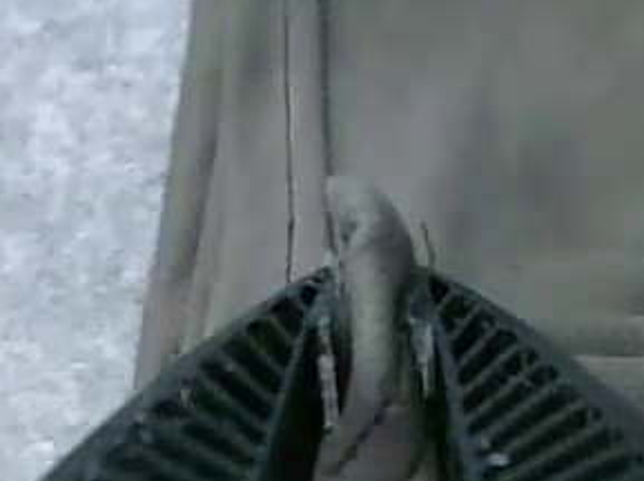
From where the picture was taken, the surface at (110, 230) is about 18 cm away.
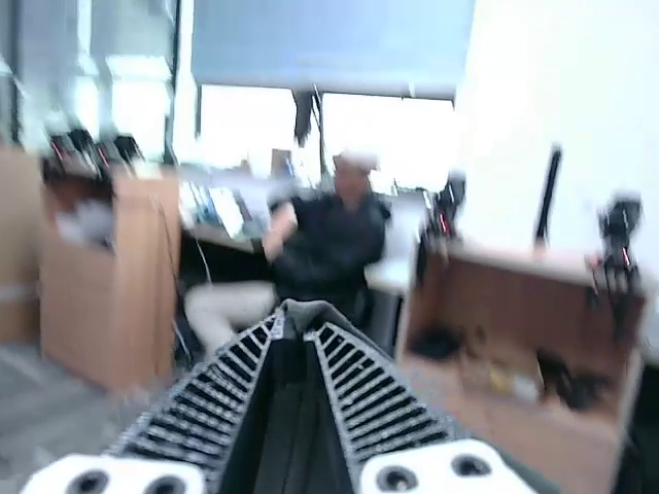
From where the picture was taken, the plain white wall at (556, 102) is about 181 cm away.
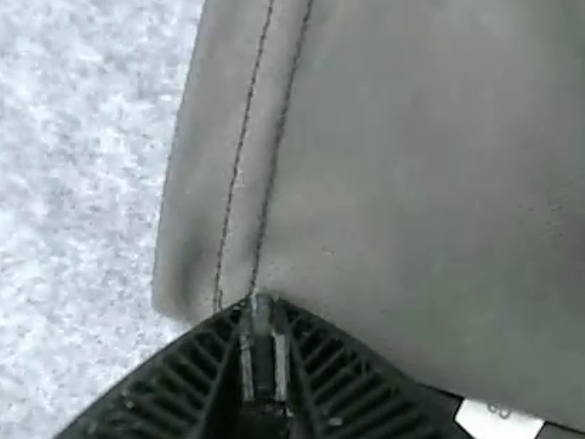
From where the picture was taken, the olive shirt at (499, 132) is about 12 cm away.
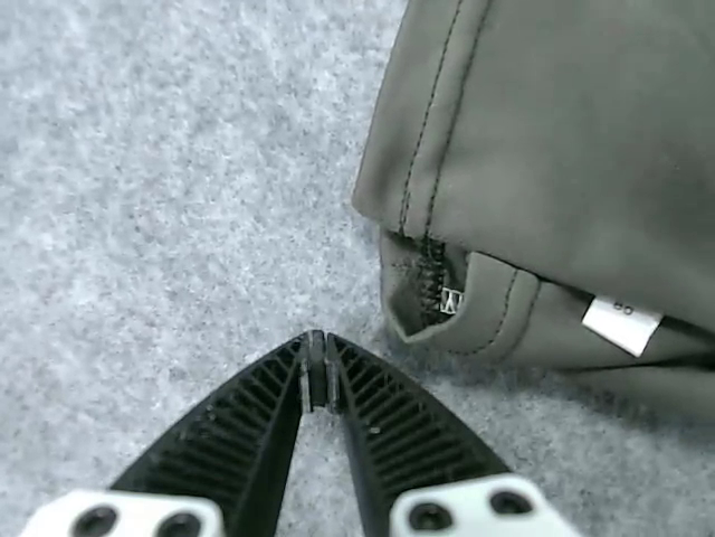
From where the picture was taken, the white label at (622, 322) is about 12 cm away.
